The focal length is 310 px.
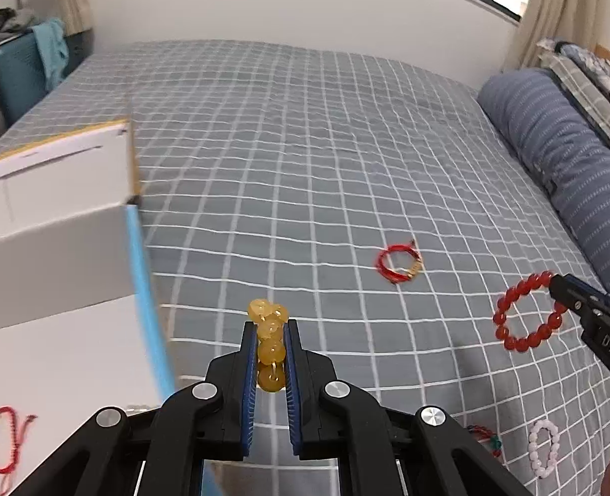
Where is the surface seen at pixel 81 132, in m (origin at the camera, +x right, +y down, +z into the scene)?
(-0.326, -0.178, 0.347)

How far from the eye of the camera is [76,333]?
240mm

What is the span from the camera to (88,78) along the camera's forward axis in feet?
2.291

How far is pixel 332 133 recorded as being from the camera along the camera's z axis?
61.6cm

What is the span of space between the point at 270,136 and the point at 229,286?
36.1 cm

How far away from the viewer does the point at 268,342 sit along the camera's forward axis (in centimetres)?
10.9

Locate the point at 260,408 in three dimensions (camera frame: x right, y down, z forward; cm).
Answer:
(-3.5, 13.7, 23.7)

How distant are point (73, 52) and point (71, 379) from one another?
1196 millimetres

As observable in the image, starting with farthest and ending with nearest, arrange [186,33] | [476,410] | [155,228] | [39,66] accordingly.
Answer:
[186,33] > [39,66] > [155,228] > [476,410]

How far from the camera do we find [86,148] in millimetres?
355

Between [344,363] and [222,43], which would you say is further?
[222,43]

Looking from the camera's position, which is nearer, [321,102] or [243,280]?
[243,280]

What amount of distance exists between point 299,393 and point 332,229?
1.117 feet

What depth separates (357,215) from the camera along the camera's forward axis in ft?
1.445

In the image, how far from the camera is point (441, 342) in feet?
1.016

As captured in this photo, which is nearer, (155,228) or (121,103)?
(155,228)

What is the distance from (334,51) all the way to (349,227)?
879 millimetres

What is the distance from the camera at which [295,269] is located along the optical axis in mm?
349

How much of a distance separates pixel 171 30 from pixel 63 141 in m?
0.834

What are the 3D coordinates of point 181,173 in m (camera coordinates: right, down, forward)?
(-0.191, -0.119, 0.449)

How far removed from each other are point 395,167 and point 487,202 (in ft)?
0.688

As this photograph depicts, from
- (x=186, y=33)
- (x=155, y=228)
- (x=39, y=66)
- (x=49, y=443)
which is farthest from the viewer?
(x=186, y=33)

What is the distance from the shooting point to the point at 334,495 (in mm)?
194
